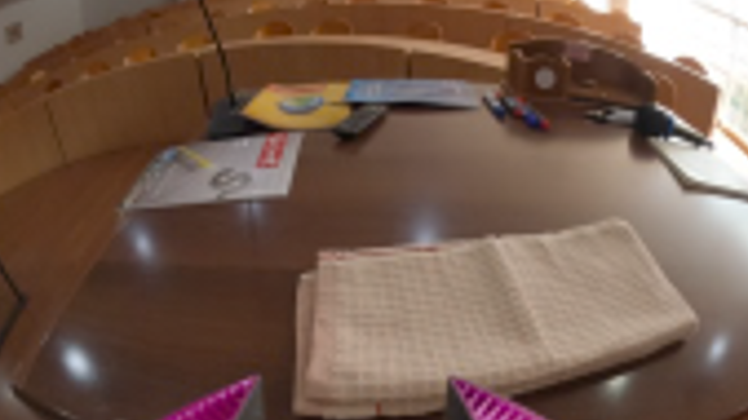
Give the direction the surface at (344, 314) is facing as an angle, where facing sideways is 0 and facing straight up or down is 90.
83 deg.

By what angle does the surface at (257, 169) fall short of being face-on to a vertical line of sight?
2 deg.

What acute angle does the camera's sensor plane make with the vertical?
35 deg.

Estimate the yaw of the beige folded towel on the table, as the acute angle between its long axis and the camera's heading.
85 deg.

